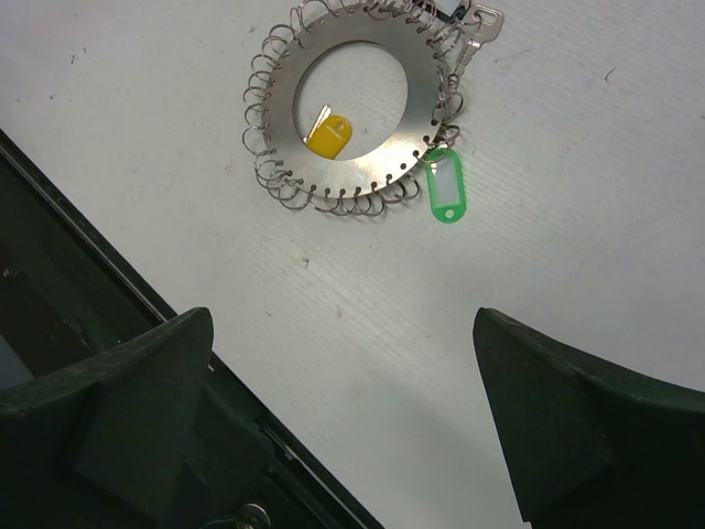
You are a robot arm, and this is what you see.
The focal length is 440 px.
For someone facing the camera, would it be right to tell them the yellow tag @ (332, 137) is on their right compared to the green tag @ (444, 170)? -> yes
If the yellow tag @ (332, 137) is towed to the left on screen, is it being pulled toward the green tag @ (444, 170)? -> no
